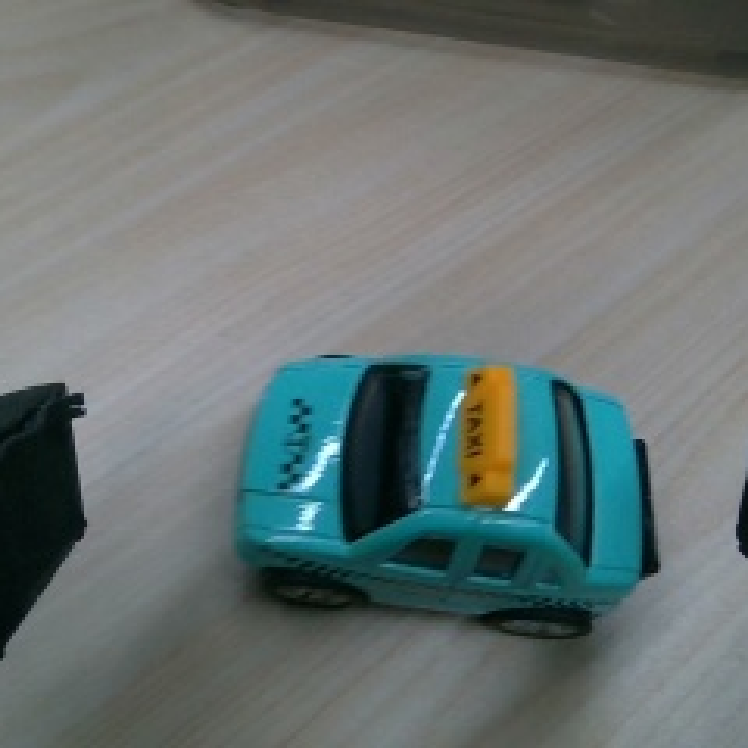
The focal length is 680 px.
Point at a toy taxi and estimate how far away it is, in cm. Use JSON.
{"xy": [444, 487], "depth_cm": 10.0}
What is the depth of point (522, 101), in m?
0.182
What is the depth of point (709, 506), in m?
0.129
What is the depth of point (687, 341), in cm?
14.8
